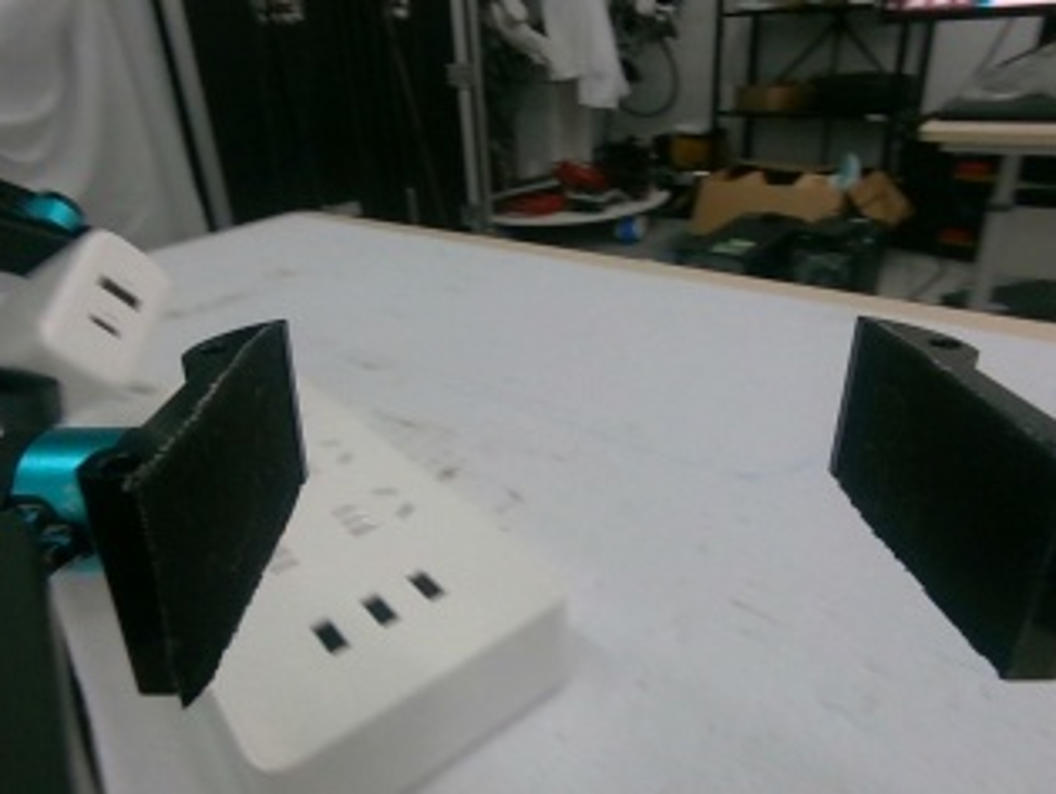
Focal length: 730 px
Query: Dragging the charger to the right in the image: toward the centre or away from the centre?
Result: toward the centre
Query: Which side of the charger, left or right from the camera's view, can a gripper come in from sideways with no risk of bumping the power strip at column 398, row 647?
Result: left
Query: A curtain is lowered over the photo from its top edge. Which of the charger or the power strip gets covered first?
Result: the charger
